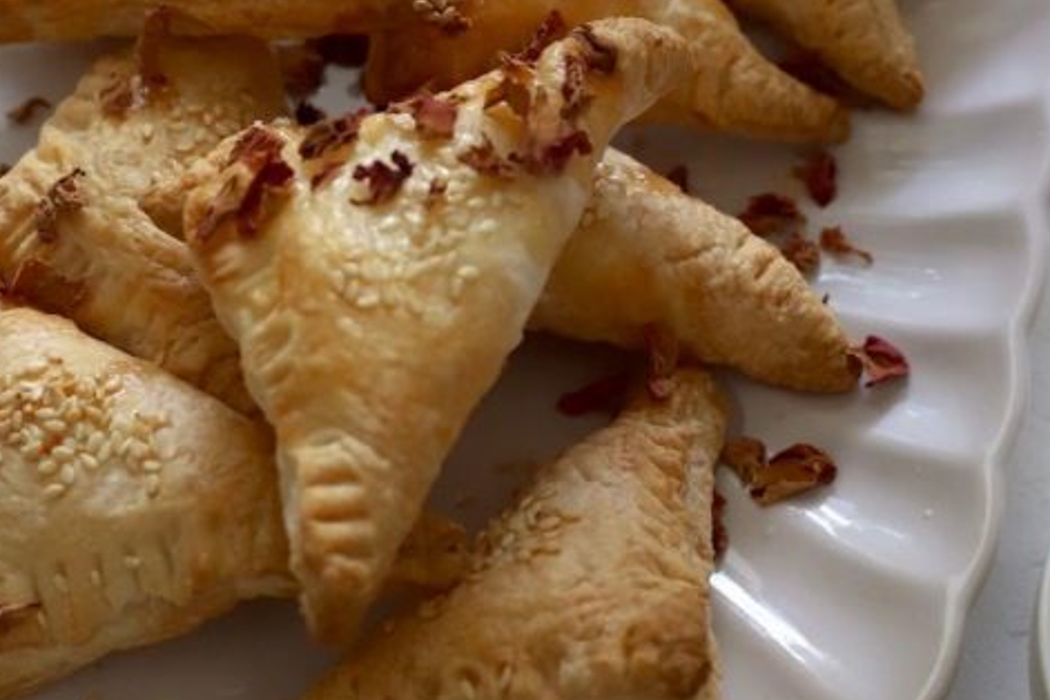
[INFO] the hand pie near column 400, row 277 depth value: 53.9 cm
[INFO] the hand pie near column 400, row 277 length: 10.5 cm
